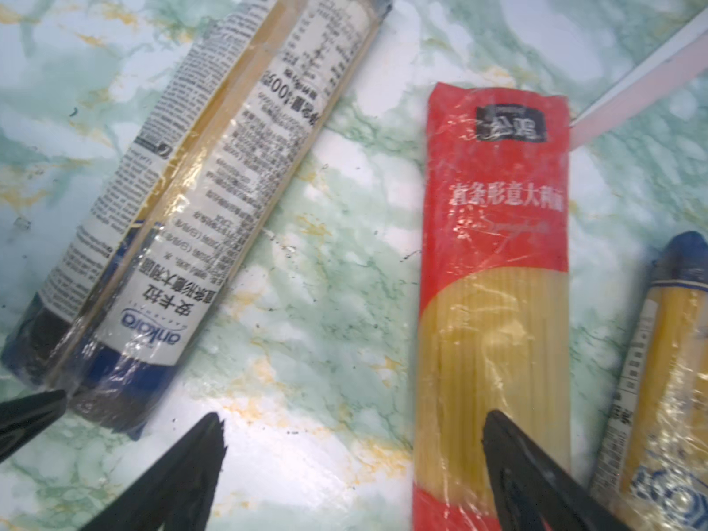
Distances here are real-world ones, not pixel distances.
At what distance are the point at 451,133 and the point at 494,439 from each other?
5.59 inches

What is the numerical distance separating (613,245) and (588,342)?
6.2 centimetres

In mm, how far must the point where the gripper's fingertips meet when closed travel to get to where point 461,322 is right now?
85

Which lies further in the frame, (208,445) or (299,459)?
(299,459)

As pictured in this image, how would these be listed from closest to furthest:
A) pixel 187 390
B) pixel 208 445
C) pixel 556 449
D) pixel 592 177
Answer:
pixel 208 445, pixel 556 449, pixel 187 390, pixel 592 177

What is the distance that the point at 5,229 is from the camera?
170 millimetres

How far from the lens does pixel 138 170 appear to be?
143mm

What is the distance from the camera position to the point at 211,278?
153 mm

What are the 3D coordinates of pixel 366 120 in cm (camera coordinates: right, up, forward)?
(0.8, 8.8, 19.0)

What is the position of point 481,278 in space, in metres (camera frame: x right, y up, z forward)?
(0.066, -0.006, 0.155)

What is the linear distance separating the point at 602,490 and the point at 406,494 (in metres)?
0.106

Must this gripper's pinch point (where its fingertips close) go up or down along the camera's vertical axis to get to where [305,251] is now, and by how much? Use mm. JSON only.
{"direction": "up", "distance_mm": 56}

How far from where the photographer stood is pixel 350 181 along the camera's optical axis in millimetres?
186

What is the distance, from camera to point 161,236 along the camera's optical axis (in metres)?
0.143

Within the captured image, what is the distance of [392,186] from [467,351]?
10.0 cm

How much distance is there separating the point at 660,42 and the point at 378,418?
312 mm

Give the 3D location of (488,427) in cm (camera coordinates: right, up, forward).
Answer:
(4.1, -4.7, 9.4)

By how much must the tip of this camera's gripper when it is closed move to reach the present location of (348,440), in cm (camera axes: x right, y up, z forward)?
(-0.1, -4.6, 7.8)

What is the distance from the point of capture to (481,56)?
0.654ft

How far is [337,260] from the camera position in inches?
7.15

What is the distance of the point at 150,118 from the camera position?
151mm

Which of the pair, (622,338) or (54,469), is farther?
(622,338)

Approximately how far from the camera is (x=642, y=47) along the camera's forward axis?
0.684ft

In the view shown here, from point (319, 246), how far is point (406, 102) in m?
0.106

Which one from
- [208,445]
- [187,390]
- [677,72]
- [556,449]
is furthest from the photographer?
[187,390]

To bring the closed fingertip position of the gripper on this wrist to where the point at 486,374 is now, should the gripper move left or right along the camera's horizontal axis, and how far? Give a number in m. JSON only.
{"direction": "right", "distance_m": 0.067}

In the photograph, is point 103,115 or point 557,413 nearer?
point 557,413
